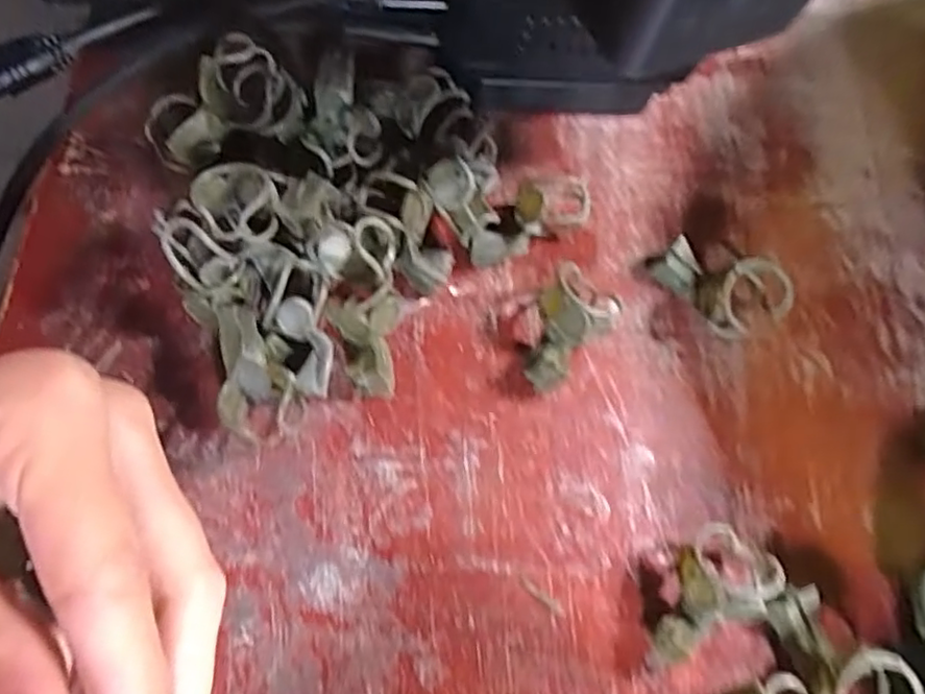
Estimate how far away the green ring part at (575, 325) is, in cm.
18.6
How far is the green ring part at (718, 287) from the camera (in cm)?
19.1
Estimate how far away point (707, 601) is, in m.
0.156
